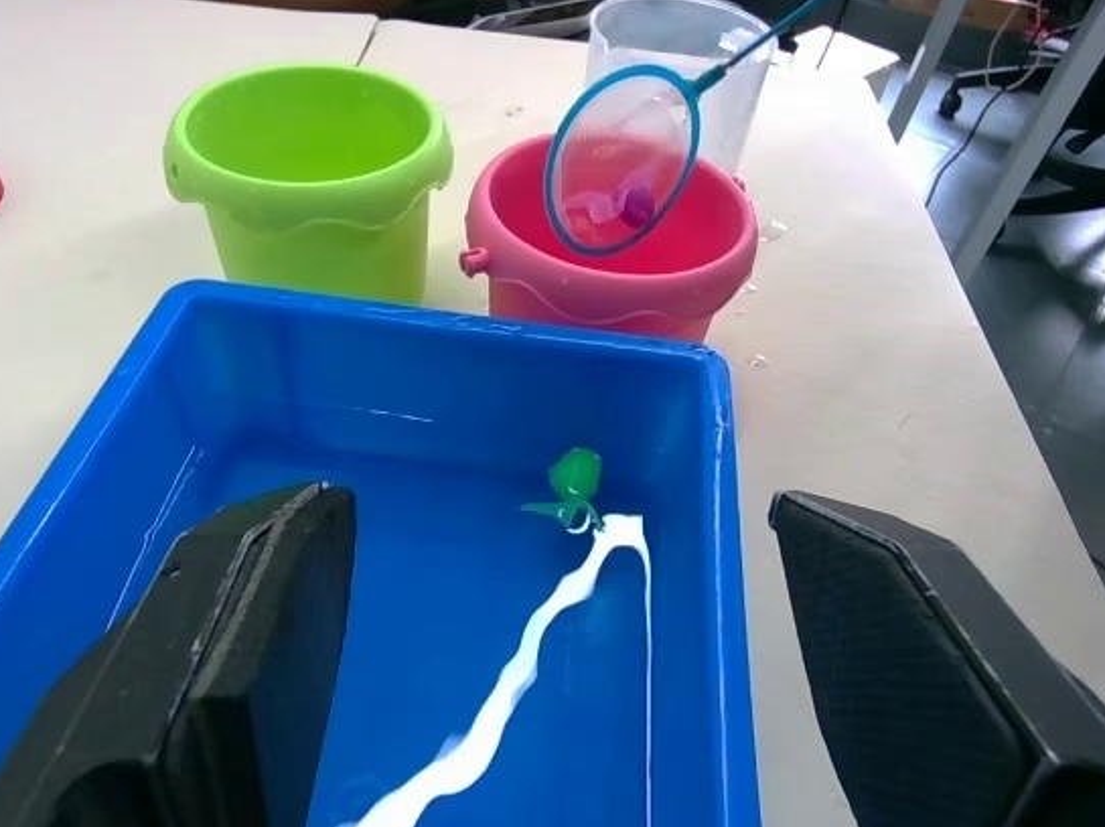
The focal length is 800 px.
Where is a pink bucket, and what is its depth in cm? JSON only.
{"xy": [666, 286], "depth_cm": 26.6}
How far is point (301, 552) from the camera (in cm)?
7.4
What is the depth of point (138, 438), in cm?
23.8
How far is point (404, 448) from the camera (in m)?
0.297
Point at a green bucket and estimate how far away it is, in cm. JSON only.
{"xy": [315, 165], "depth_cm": 36.4}
